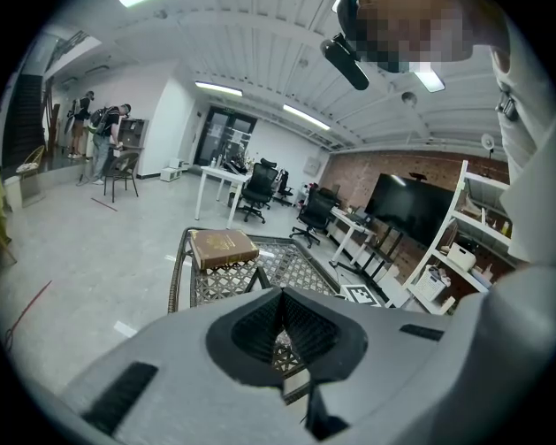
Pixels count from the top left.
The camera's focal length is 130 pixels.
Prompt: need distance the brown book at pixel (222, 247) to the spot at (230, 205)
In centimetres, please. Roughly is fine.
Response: 240 centimetres

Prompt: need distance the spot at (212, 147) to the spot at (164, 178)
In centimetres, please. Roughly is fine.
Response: 244 centimetres

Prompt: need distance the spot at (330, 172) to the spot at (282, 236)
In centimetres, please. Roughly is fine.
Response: 334 centimetres

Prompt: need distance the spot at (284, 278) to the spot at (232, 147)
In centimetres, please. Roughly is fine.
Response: 515 centimetres

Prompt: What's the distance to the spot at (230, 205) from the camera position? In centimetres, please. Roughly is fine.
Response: 265 centimetres

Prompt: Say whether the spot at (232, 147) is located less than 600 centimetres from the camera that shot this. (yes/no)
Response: yes

